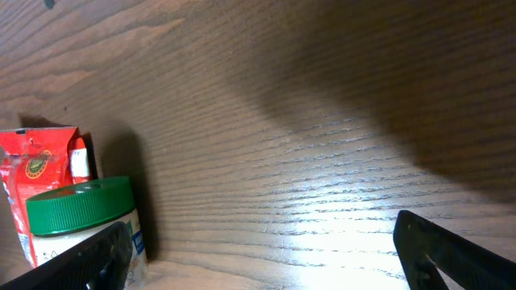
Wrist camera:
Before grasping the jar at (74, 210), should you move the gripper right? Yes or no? no
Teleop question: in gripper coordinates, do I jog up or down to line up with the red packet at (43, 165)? down
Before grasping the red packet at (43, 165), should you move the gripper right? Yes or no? no
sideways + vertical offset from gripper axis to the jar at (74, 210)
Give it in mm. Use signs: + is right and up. -117, -38
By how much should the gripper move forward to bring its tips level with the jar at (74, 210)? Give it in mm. 61
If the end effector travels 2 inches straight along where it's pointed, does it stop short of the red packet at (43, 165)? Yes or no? yes
